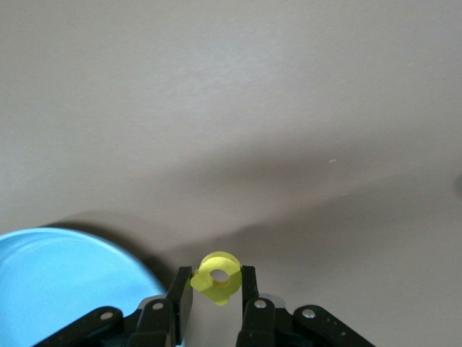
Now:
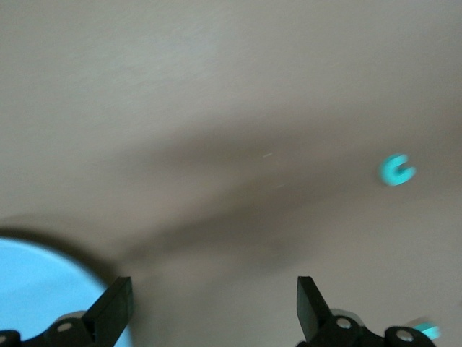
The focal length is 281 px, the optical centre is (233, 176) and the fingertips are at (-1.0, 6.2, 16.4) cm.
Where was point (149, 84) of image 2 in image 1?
[214, 89]
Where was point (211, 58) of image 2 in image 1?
[276, 62]
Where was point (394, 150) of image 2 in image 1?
out of view
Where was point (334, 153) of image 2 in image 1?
[405, 164]
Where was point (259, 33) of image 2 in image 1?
[327, 35]
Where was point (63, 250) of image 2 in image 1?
[124, 246]
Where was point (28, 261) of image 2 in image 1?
[96, 254]
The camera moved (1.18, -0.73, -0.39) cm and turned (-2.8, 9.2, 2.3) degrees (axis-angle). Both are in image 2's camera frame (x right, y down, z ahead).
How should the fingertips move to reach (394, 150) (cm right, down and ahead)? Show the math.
Same point in image 1: out of view, so can't triangulate
Depth ≈ 23.9 cm
Right of the camera ≈ 13.9 cm
Down from the camera ≈ -2.2 cm
From the fingertips = (right, down, depth) - fingertips = (13.9, -2.2, 23.9) - (-1.0, 6.2, 16.4) = (14.9, -8.4, 7.5) cm
Between the fingers? no
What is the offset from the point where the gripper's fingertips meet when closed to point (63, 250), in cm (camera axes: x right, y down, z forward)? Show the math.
Same point in image 1: (124, 246)
Lens distortion: small, but the parallax is too slight for a reliable depth
Depth ≈ 22.6 cm
Right of the camera = (x - centre x) * depth / focal length = (63 - 233) * 22.6 / 281 = -13.7 cm
Down from the camera = (y - centre y) * depth / focal length = (250 - 176) * 22.6 / 281 = 6.0 cm
From the fingertips = (right, down, depth) - fingertips = (-13.7, 6.0, 22.6) - (-1.0, 6.2, 16.4) = (-12.7, -0.2, 6.2) cm
Between the fingers? no
